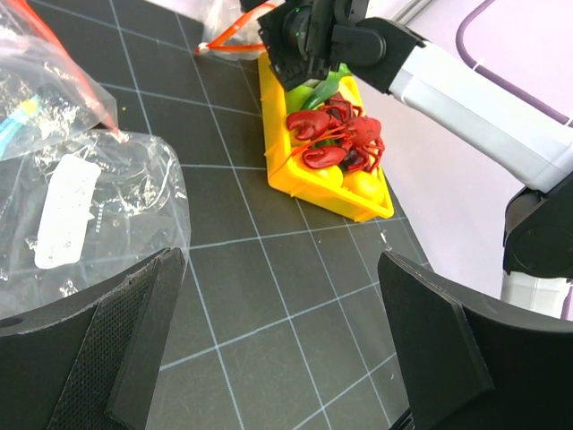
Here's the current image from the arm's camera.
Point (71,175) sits 31.2cm from the camera.
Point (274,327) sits 41.1cm from the camera.
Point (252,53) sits 63.2cm from the camera.
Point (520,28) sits 67.7cm from the camera.
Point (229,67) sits 60.0cm from the camera.
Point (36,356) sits 6.2cm from the camera.
